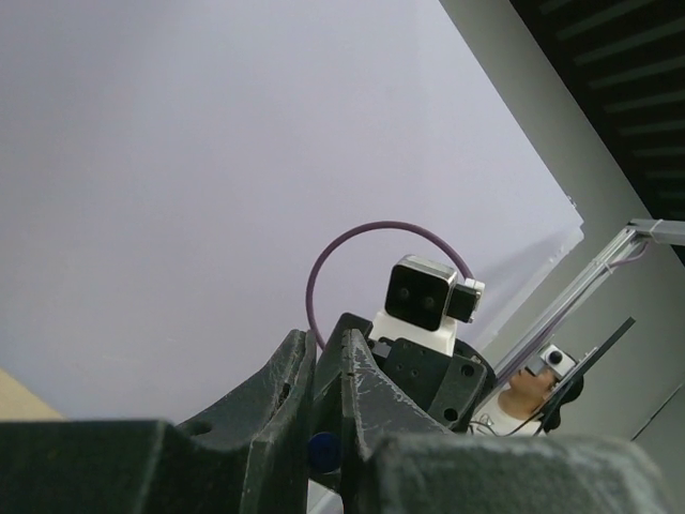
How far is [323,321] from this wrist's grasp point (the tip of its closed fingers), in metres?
0.674

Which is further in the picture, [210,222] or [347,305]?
[347,305]

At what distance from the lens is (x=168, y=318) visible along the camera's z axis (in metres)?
0.745

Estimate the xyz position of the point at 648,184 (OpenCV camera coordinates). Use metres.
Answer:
(1.859, -0.439, 2.741)

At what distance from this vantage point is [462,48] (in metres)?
0.828

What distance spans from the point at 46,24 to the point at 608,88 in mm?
2658

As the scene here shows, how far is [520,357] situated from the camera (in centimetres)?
84.8

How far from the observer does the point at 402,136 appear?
0.813 meters

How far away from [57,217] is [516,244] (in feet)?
2.646

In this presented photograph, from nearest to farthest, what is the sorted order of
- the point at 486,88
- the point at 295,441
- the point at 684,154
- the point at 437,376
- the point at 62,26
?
the point at 295,441
the point at 437,376
the point at 62,26
the point at 486,88
the point at 684,154

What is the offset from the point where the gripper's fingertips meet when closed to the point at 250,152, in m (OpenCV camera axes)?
(-0.143, -0.192, 0.595)

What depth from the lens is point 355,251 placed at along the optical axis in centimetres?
81.6

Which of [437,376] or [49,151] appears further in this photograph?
[49,151]

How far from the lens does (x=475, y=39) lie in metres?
2.440

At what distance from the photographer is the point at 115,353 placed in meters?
0.734

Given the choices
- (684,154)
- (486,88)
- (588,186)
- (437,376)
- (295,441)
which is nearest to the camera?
(295,441)

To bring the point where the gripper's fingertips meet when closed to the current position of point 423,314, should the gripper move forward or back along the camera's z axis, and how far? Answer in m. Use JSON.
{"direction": "forward", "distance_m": 0.161}

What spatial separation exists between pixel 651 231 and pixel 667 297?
2605 mm

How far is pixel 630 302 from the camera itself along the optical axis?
2.839 meters

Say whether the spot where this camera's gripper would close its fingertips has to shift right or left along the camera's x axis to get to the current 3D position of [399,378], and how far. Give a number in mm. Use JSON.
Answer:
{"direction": "right", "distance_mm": 38}

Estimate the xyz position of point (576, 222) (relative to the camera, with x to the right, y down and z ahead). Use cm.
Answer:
(49.1, -7.3, 95.3)

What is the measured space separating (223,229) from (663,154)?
106.85 inches

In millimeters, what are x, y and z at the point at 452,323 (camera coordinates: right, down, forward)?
(76, 46, 316)

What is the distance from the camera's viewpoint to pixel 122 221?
2.345ft

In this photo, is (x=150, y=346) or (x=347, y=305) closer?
(x=150, y=346)

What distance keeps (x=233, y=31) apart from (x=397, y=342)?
61.8 cm

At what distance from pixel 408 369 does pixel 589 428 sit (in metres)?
3.153
